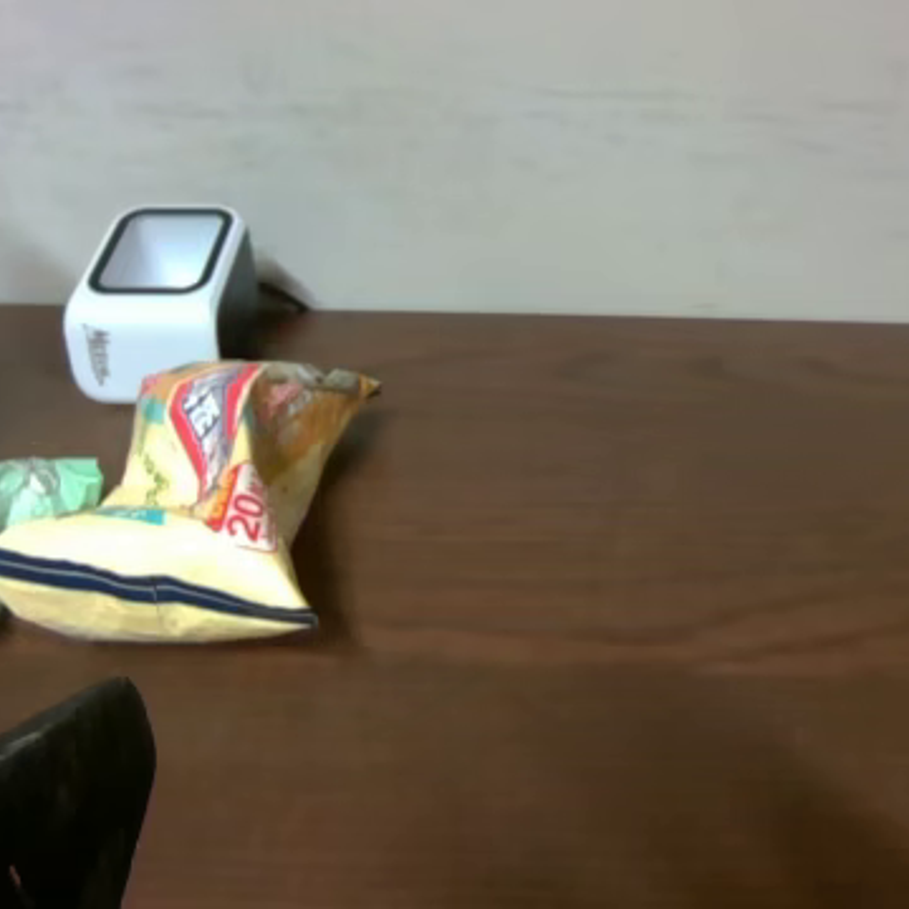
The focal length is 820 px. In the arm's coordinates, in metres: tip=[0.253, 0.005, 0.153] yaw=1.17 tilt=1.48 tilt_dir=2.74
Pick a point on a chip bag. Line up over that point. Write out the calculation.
Chip bag: pixel (160, 566)
Going straight down, the gripper lands: below the image
Gap right in the image ~ -0.139 m
Gap up in the image ~ 0.164 m
Image right, in the arm's axes = (cos(yaw), sin(yaw)) = (cos(1.17), sin(1.17)) = (0.390, 0.921)
Image up, in the arm's axes = (-sin(yaw), cos(yaw)) = (-0.921, 0.390)
Move = gap right * image right + gap up * image up = -0.139 * (0.390, 0.921) + 0.164 * (-0.921, 0.390) = (-0.205, -0.064) m
Target = tip + move = (0.253, 0.005) + (-0.205, -0.064) = (0.048, -0.059) m
Distance to move = sqrt((-0.205)**2 + (-0.064)**2) = 0.215 m
Lined up before moving (within 0.02 m)? 0.215 >= 0.02, so no
